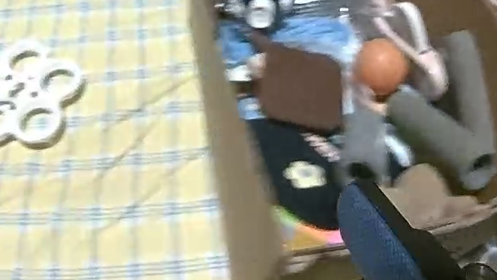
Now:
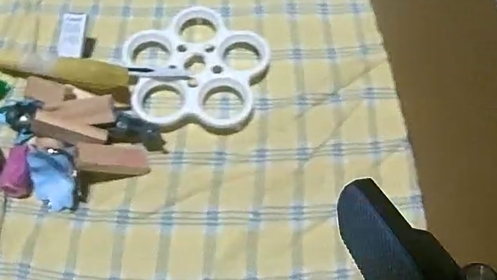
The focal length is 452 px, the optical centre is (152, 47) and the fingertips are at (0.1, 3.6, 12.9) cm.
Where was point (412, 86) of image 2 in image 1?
[213, 99]
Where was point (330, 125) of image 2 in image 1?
[131, 138]
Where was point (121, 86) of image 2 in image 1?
out of view
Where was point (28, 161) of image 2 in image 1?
out of view
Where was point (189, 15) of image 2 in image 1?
[19, 49]
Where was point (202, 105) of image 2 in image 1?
[20, 125]
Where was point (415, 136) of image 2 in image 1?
[210, 145]
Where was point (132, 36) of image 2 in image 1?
out of view
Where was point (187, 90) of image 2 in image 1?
[8, 113]
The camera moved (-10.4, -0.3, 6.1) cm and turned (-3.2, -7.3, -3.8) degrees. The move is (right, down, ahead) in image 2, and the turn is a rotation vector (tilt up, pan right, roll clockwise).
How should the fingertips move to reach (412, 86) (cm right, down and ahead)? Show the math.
Match in image 1: (213, 99)
Lens distortion: too large to triangulate
Depth by eye: about 28.6 cm
Right of the camera: about 18.7 cm
Down from the camera: about 2.8 cm
From the fingertips = (right, down, depth) - fingertips = (18.7, 2.8, 28.6) - (0.1, 3.6, 12.9) = (18.6, -0.8, 15.7) cm
If I closed now, would that point be between the fingertips? no
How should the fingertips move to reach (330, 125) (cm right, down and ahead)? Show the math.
Match in image 1: (131, 138)
Lens distortion: too large to triangulate
Depth by eye: about 30.8 cm
Right of the camera: about 13.0 cm
Down from the camera: about 5.7 cm
From the fingertips = (right, down, depth) - fingertips = (13.0, 5.7, 30.8) - (0.1, 3.6, 12.9) = (12.9, 2.1, 17.9) cm
If I closed now, would that point be between the fingertips? no
